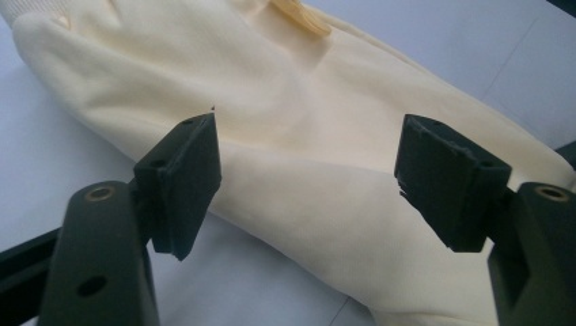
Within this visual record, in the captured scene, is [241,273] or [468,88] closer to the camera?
[241,273]

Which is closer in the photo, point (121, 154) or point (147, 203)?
point (147, 203)

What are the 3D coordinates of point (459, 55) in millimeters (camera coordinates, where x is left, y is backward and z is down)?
(-156, -267, -99)

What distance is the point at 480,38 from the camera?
28.8cm

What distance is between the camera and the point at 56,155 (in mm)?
144

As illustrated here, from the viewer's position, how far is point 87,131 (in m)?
0.153

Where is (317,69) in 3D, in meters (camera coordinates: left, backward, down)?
(-0.020, -0.202, -0.064)

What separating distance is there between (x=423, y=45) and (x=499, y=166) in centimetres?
22.3

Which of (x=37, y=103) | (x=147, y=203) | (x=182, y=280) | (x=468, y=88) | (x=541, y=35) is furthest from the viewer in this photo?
(x=541, y=35)

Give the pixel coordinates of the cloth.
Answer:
[319,136]

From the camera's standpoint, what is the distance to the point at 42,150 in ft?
0.470

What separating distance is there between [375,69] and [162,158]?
174mm

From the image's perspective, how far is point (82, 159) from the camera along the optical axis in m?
0.146

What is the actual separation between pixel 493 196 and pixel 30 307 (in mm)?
113

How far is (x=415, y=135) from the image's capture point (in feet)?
0.325

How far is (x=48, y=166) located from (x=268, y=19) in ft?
0.527

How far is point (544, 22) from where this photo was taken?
0.334 m

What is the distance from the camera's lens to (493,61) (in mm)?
274
